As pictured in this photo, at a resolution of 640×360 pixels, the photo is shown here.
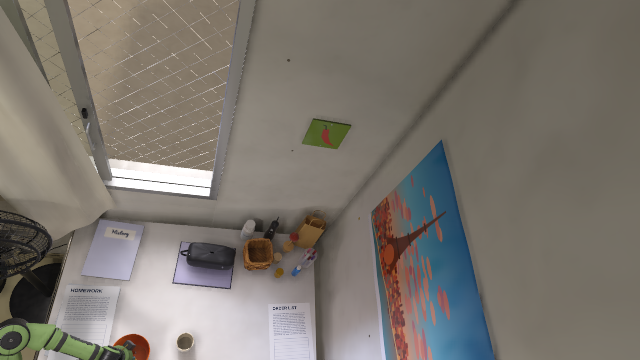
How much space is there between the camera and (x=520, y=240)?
881 mm

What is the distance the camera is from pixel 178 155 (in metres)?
8.58

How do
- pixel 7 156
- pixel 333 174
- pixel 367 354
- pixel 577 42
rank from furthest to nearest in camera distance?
pixel 333 174, pixel 367 354, pixel 7 156, pixel 577 42

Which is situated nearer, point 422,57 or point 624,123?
point 624,123

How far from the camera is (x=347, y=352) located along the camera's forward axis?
5.667ft

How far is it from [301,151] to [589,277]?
40.56 inches

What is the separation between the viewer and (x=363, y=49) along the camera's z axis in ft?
3.65

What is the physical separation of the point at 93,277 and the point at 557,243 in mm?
1809

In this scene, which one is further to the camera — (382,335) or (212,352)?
(212,352)

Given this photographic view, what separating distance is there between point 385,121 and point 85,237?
4.818 ft

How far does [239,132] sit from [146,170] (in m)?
0.65

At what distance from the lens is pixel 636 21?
2.272 ft

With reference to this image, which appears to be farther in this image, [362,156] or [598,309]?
[362,156]

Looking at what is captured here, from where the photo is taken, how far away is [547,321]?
789 millimetres

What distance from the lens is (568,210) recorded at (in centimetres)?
77.5

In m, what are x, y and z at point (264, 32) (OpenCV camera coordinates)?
(-0.145, -0.385, 1.052)

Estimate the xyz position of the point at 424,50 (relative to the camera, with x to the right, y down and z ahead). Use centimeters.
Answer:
(29.1, -36.1, 112.3)

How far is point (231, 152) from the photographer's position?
1.53m

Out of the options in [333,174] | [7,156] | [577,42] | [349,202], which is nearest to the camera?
[577,42]

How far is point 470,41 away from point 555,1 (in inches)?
9.87

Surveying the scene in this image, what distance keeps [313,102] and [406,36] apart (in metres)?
0.36

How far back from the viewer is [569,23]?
0.83m

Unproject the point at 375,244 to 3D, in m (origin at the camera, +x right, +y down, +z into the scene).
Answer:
(0.218, 0.254, 1.583)
